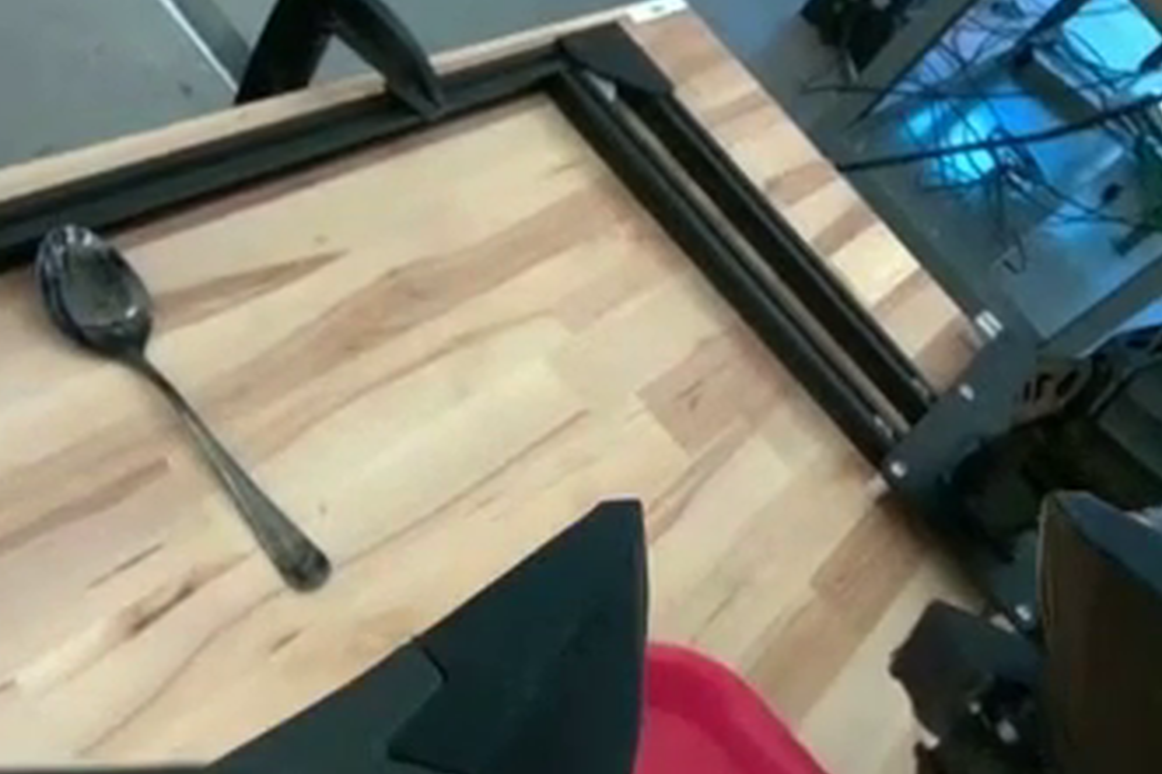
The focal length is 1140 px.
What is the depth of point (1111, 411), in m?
0.57
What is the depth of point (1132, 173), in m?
3.00
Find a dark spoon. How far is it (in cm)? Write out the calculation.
Location: (92, 288)
Endpoints: (46, 240), (327, 576)
Apparent size = √((327 − 46)² + (576 − 240)²) = 438 px
Physical size ≈ 16.9 cm
Distance = focal length × physical size ÷ apparent size = 1140 × 16.9 ÷ 438 = 44.0 cm
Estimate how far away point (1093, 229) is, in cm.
280.0
